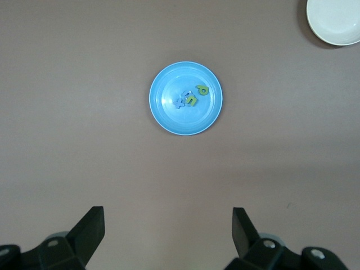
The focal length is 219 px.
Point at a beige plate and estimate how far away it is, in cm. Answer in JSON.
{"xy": [336, 19], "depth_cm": 58.1}
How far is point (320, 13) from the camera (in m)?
0.58
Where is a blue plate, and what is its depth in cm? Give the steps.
Location: (169, 112)
Edge pixels: (185, 61), (185, 135)
Size in the image = 135 - 61 = 74 px
Actual size ≈ 19.9 cm
Distance from the camera = focal length · actual size / size in the image = 219 · 19.9 / 74 = 58.9 cm
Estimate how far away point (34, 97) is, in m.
0.62
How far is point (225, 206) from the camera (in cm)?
64.2
